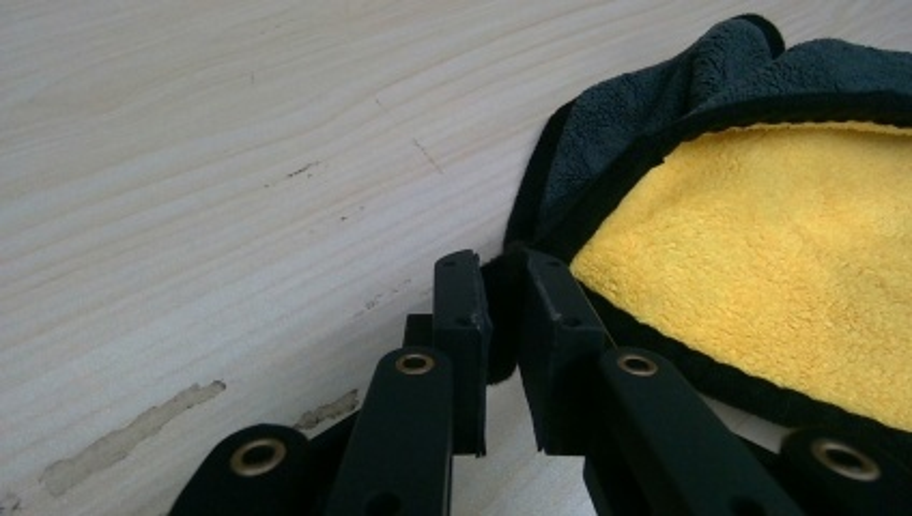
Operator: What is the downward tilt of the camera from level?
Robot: 60 deg
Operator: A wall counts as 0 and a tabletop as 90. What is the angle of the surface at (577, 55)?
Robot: 90 deg
